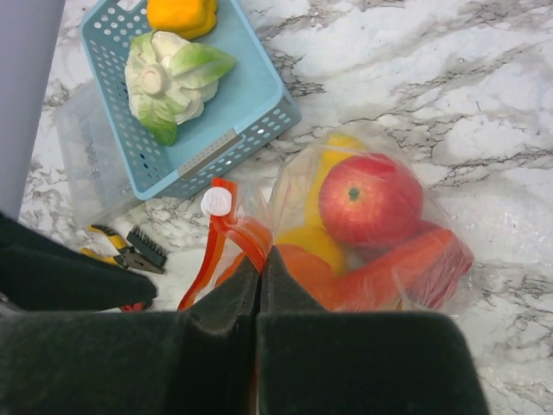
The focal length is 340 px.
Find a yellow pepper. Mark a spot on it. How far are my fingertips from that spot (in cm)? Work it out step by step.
Where the fingertips would meet: pixel (264, 254), depth ~ 14.9 cm
Yellow pepper: pixel (191, 19), depth ~ 42.7 cm
Forward = object depth - fingertip depth = 42.7 - 14.9 = 27.8 cm
Right of the fingertips ~ -10.5 cm
Down from the fingertips ~ -26.1 cm
Straight-line distance = sqrt(forward**2 + right**2 + down**2) = sqrt(27.8**2 + (-10.5)**2 + (-26.1)**2) = 39.6 cm
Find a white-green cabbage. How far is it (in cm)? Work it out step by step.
Location: (174, 73)
Edges: (138, 120), (190, 42)
Size in the image = sqrt((190 - 138)**2 + (120 - 42)**2) = 94 px
True size ~ 11.6 cm
Distance from the camera = focal length * true size / size in the image = 340 * 11.6 / 94 = 42.0 cm
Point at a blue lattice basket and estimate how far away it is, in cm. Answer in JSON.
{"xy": [204, 156], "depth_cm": 35.2}
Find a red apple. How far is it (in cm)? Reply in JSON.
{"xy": [371, 196], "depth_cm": 24.6}
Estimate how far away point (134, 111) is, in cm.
43.2
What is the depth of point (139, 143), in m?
0.438
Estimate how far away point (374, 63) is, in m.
0.375
